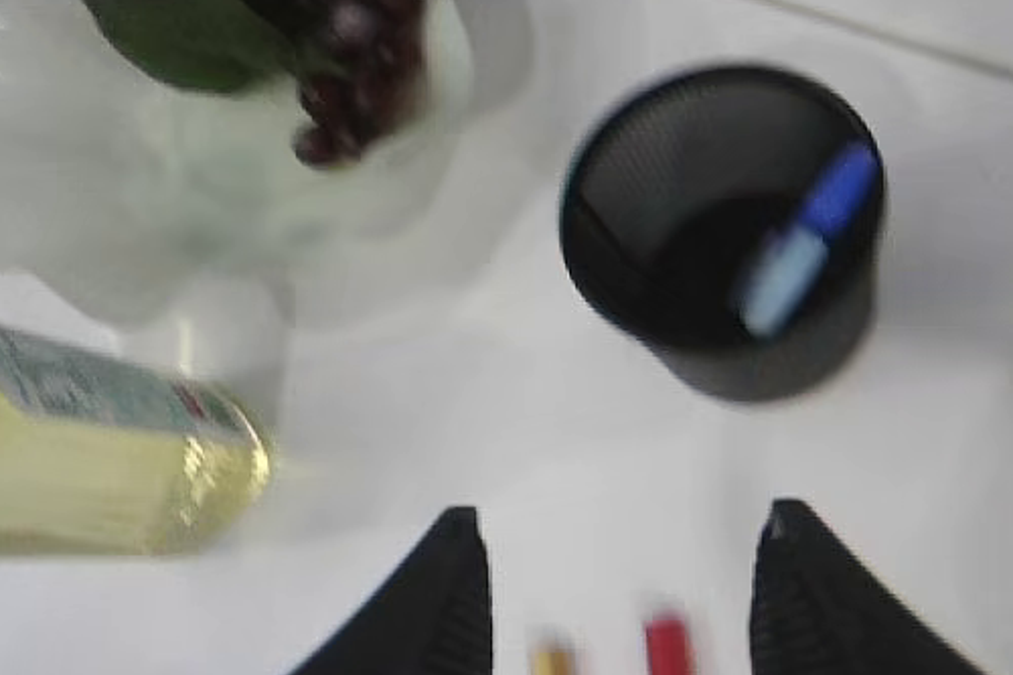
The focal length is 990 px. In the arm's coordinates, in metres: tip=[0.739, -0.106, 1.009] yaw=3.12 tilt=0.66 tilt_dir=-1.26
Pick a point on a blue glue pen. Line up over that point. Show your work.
Blue glue pen: pixel (803, 240)
Spot straight below the gripper: (761, 520)
Gap right in the picture ≈ 0.021 m
Gap up in the picture ≈ 0.069 m
Picture right, in the arm's axes = (cos(yaw), sin(yaw)) = (cos(3.12), sin(3.12)) = (-1.000, 0.022)
Picture up, in the arm's axes = (-sin(yaw), cos(yaw)) = (-0.022, -1.000)
Move = gap right × picture right + gap up × picture up = 0.021 × (-1.000, 0.022) + 0.069 × (-0.022, -1.000) = (-0.023, -0.069) m
Target = tip + move = (0.739, -0.106) + (-0.023, -0.069) = (0.716, -0.175) m
Length of the move = √((-0.023)² + (-0.069)²) = 0.073 m
Lined up already (within 0.02 m)? 0.073 ≥ 0.02, so no
